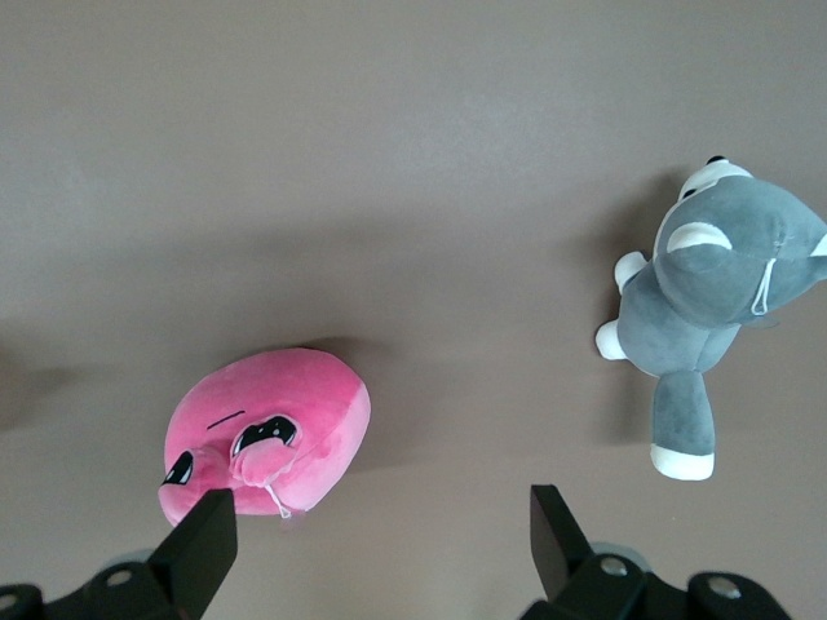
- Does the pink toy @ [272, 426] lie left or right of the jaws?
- left
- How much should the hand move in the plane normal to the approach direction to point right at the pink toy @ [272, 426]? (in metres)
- left: 0.093 metres, down: 0.048 metres
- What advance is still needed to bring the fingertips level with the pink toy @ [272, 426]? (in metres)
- 0.199 metres
